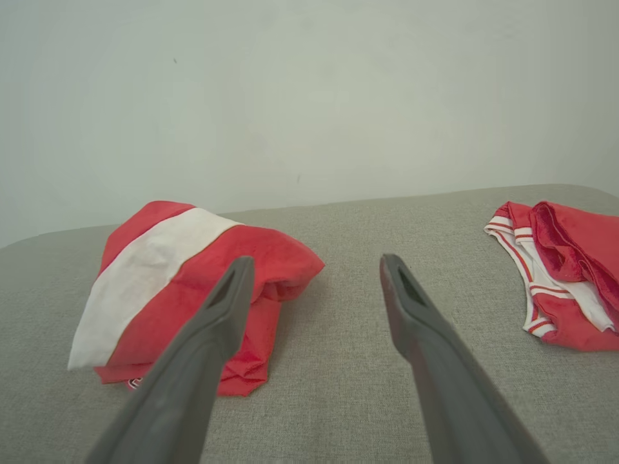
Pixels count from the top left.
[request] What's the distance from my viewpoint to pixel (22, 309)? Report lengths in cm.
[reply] around 35.7 centimetres
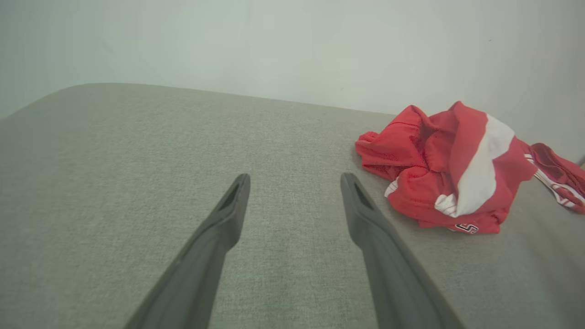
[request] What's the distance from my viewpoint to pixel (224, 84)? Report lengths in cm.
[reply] around 59.0 centimetres
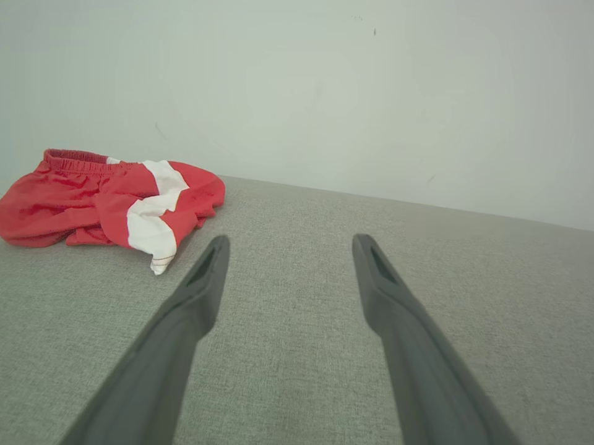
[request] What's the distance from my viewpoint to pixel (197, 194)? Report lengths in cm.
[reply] around 36.5 centimetres
